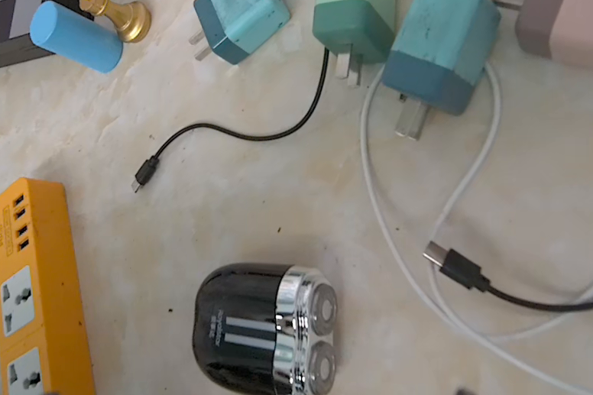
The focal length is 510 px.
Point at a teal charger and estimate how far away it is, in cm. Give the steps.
Pixel: (447, 33)
Endpoints: (403, 24), (485, 60)
Size in the image = sqrt((485 - 403)**2 + (60 - 24)**2) = 90 px
Real size ~ 3.8 cm
Distance = focal length * real size / size in the image = 510 * 3.8 / 90 = 21.5 cm
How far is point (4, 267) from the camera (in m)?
0.357
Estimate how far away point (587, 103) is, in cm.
20.5
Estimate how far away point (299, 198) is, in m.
0.271
